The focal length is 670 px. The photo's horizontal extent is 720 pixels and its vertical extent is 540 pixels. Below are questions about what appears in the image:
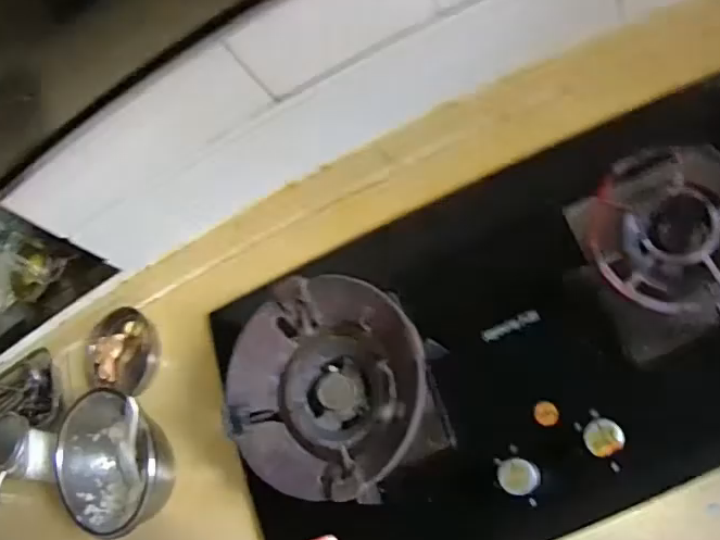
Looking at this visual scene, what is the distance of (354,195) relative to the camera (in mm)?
855

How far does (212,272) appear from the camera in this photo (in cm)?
91.1

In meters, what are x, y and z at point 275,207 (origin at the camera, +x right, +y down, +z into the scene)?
(-0.112, -0.079, 0.866)

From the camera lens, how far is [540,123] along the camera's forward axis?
774 mm

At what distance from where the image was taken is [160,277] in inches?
36.63

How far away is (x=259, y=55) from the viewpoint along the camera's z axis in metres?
0.652

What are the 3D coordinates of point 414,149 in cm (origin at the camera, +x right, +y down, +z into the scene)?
(6.5, -14.8, 81.3)

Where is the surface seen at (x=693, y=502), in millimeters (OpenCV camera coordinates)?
(327, 242, 587)

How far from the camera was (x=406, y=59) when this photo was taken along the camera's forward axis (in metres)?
0.709

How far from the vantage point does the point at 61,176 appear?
71.8 cm

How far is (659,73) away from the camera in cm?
71.9

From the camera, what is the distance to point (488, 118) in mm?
777
